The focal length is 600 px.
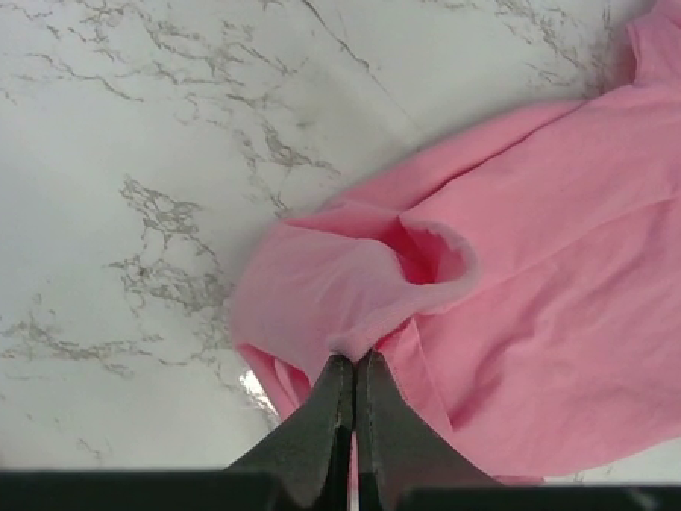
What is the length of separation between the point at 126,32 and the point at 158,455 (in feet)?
0.838

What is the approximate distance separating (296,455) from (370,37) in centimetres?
32.8

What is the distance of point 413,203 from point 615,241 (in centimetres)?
13.4

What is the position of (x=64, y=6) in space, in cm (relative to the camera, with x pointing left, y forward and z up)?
(16.1, 35.9, 14.5)

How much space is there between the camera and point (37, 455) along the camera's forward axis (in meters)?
0.361

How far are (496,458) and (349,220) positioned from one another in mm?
170

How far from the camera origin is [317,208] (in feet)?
1.206

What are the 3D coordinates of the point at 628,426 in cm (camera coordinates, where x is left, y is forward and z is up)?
(-18.6, 36.9, -11.0)

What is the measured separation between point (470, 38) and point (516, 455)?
259 millimetres

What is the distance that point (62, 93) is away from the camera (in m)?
0.359

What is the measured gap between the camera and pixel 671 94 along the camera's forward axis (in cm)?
34.9

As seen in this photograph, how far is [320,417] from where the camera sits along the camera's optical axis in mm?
99

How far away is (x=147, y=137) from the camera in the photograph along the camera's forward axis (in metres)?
0.362

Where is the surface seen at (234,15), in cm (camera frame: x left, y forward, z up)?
(6.3, 36.4, 14.2)

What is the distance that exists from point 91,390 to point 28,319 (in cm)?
5.7

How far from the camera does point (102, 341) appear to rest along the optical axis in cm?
36.2

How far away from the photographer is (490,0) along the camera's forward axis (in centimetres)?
37.1

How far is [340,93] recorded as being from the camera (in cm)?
36.7
